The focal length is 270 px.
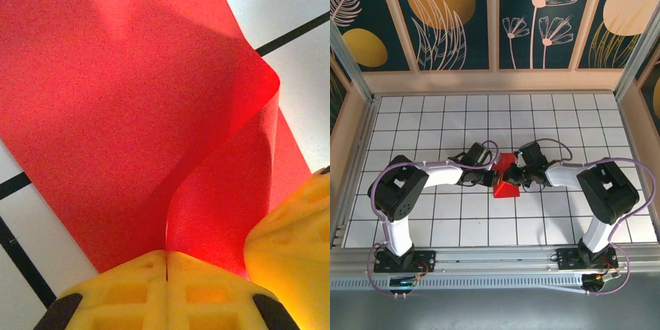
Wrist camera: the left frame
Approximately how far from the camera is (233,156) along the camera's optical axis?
0.107 metres

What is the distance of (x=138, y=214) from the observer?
9.2cm

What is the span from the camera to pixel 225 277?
0.237 ft

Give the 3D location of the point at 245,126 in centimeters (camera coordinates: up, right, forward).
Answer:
(1.5, 3.3, 11.1)

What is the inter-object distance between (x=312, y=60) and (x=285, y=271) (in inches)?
4.15

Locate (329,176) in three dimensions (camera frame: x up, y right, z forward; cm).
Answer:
(-0.4, 5.1, 8.5)

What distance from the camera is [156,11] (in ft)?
0.316

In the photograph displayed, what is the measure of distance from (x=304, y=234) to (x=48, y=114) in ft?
0.258

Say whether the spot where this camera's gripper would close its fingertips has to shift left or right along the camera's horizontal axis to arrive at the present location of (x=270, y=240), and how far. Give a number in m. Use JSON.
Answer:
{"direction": "right", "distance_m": 0.030}

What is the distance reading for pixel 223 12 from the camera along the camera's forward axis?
10.9 cm

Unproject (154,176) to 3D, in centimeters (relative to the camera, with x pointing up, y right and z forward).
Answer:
(-0.4, -0.4, 9.5)

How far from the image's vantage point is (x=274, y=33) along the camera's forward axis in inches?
4.71

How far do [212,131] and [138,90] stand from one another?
0.106 ft

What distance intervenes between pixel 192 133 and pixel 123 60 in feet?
0.116

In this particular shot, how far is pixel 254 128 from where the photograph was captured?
112 millimetres

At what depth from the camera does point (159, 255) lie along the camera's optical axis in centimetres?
8.6

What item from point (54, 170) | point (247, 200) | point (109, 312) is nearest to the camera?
point (109, 312)

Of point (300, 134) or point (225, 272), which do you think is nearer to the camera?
point (225, 272)

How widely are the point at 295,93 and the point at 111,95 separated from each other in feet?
0.280

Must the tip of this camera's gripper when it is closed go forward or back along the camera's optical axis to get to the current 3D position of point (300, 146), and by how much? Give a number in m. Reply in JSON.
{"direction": "forward", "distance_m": 0.031}

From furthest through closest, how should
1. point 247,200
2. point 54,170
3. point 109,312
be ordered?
point 247,200 > point 54,170 > point 109,312

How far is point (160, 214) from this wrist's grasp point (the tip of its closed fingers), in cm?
1.7

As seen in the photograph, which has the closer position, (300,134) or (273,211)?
(273,211)

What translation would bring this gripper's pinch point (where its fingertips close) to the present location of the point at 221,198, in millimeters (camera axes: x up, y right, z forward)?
(22, 22, 10)

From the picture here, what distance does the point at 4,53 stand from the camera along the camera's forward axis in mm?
77

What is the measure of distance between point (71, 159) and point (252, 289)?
0.062 m
